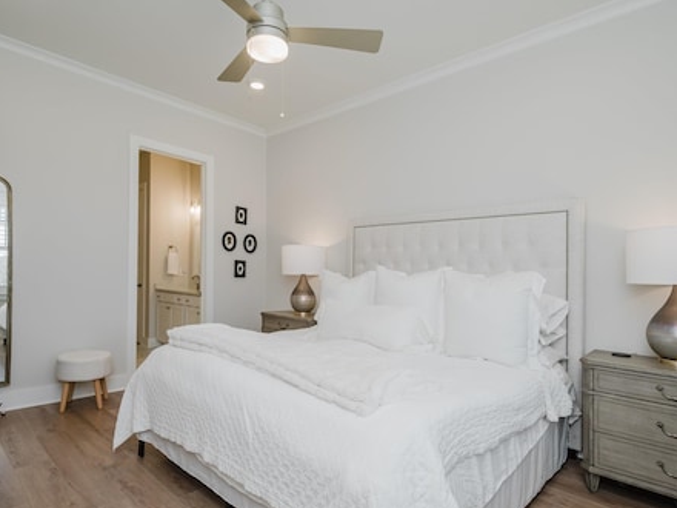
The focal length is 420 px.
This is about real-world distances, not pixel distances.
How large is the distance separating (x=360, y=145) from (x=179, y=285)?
3.62 metres

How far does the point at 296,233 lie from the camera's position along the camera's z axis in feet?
15.1

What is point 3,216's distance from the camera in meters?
3.09

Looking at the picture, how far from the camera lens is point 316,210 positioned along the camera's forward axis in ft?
14.4

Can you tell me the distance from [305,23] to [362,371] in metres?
2.33

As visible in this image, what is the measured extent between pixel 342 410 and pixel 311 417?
0.11m

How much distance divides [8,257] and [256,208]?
8.09ft

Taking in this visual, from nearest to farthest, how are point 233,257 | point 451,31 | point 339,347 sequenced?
point 339,347 < point 451,31 < point 233,257

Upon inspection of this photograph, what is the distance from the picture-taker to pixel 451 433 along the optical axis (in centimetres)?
145

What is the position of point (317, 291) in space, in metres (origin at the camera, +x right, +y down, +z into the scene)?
(-0.23, 0.41, 4.39)

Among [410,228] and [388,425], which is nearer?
[388,425]

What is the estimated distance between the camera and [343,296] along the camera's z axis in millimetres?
3193

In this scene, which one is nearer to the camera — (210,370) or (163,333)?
(210,370)

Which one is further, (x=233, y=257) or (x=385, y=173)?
(x=233, y=257)

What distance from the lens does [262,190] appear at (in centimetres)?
499

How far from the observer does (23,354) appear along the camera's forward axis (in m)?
3.14

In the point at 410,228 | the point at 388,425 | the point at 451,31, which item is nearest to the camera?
the point at 388,425

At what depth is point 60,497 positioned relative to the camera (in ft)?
6.39

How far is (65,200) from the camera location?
340cm

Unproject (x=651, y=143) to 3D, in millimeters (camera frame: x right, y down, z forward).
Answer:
(1817, -632, 2579)

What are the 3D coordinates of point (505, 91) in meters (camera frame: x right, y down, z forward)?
(1.19, -1.16, 3.15)

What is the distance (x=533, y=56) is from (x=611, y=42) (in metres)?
0.45

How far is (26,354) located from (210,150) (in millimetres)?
2554
